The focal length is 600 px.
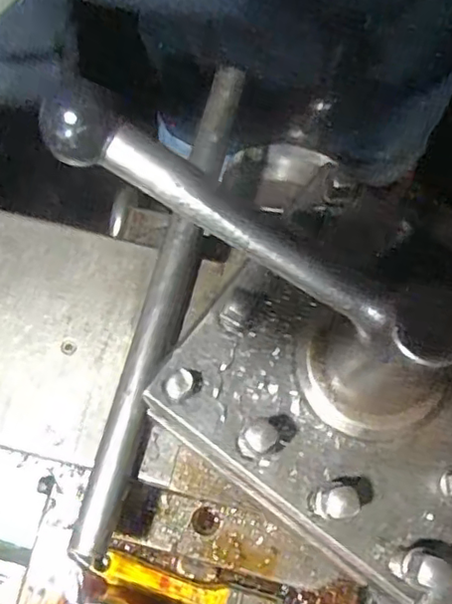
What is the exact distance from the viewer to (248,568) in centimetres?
36.4

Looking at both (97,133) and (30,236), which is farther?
(30,236)

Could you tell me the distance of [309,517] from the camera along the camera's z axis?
0.24m

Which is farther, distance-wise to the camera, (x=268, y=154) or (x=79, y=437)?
(x=268, y=154)

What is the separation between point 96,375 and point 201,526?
0.12 m

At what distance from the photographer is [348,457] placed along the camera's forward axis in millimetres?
248

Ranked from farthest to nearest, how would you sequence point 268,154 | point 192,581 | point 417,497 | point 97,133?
1. point 268,154
2. point 192,581
3. point 417,497
4. point 97,133

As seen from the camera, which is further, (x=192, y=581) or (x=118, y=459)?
(x=192, y=581)

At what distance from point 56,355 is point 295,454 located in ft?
0.55

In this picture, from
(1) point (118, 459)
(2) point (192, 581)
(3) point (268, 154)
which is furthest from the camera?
(3) point (268, 154)

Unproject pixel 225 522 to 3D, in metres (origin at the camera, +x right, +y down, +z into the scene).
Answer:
(0.000, 0.141, 0.373)

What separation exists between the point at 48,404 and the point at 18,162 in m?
0.46

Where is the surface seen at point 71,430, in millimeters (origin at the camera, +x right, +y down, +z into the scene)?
(-89, 74, 335)

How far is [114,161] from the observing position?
184 millimetres

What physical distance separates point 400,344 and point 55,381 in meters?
0.22

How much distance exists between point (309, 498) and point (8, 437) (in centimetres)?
18.5

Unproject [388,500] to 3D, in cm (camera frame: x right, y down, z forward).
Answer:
(6.7, 8.1, 24.6)

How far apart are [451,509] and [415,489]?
1.5 cm

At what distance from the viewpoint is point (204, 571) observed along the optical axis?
368 mm

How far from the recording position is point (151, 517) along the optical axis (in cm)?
36.8

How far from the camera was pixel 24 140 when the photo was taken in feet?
2.33

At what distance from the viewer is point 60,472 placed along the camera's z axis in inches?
14.70

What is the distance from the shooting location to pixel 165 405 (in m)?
0.25
